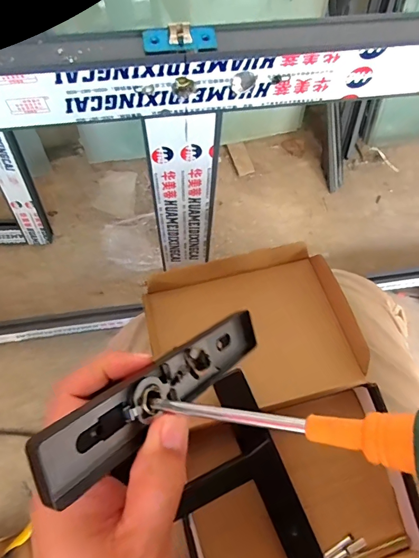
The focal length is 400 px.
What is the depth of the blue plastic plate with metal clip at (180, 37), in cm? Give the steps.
Endpoints: (142, 40), (216, 36)
True size ≈ 5.8 cm
Size in pixels = sqrt((216 - 142)^2 + (40 - 36)^2) = 74 px
Distance = focal length * true size / size in pixels = 400 * 5.8 / 74 = 31.4 cm
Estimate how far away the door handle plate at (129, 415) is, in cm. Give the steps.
Endpoints: (34, 485), (249, 313)
True size ≈ 16.0 cm
Size in pixels = sqrt((249 - 34)^2 + (485 - 313)^2) = 275 px
Distance = focal length * true size / size in pixels = 400 * 16.0 / 275 = 23.3 cm
